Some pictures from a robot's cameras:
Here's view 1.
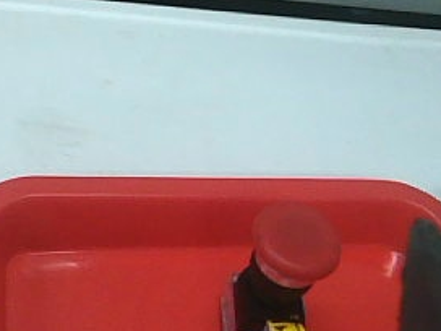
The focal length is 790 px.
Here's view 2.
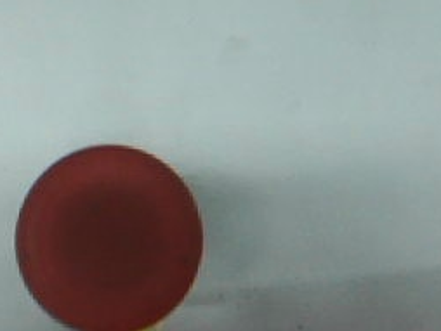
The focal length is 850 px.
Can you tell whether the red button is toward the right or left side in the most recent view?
Left.
